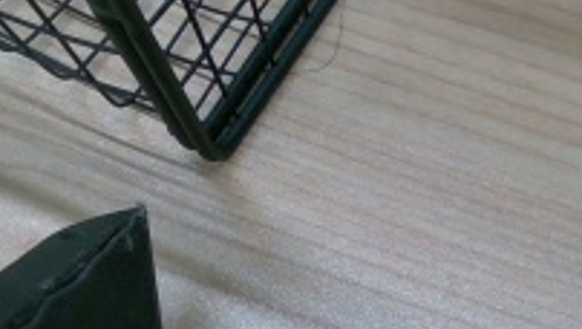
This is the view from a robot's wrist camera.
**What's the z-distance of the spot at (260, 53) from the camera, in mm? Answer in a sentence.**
The depth of the spot at (260, 53) is 118mm.

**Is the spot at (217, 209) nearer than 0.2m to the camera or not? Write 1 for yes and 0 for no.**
1

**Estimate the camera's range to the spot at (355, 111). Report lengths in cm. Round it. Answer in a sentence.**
The estimated depth of the spot at (355, 111) from the camera is 11cm.

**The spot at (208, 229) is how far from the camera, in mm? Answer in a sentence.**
The spot at (208, 229) has a depth from the camera of 108mm.

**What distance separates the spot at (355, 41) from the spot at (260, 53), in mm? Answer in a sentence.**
As the crow flies, the spot at (355, 41) to the spot at (260, 53) is 19mm.

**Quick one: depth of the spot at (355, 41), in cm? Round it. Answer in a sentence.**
Looking through the camera, the spot at (355, 41) is about 12cm away.

